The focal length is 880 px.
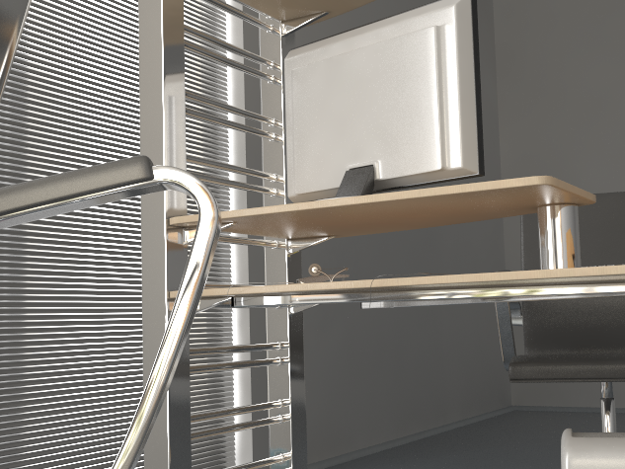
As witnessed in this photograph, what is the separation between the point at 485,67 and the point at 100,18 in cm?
368

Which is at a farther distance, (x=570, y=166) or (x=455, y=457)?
(x=570, y=166)

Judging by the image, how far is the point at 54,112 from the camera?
9.45 feet

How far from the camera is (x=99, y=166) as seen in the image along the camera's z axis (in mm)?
673

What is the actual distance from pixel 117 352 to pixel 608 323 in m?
1.63

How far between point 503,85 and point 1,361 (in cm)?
460

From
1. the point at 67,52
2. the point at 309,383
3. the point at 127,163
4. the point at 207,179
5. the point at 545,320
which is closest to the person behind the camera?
the point at 127,163

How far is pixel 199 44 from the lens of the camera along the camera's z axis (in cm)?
356

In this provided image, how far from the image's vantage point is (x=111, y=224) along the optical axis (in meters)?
3.05

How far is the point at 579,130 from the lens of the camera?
6017 millimetres

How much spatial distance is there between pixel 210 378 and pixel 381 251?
1473 mm

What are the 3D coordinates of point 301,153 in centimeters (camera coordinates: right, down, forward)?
(-2, -18, 199)

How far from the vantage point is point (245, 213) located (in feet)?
5.84

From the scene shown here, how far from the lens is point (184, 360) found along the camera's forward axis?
1.91m

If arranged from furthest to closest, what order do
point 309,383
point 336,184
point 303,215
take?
point 309,383 → point 336,184 → point 303,215

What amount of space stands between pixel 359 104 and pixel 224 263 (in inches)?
71.4

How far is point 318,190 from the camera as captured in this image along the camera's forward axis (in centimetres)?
195

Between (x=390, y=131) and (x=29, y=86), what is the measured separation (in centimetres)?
147

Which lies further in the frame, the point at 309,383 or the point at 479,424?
the point at 479,424

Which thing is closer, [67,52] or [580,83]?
[67,52]

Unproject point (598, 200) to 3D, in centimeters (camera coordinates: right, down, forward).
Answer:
(93, -11, 281)

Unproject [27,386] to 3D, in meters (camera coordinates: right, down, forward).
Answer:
(-0.88, 0.47, 2.70)

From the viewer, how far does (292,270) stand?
7.58 ft
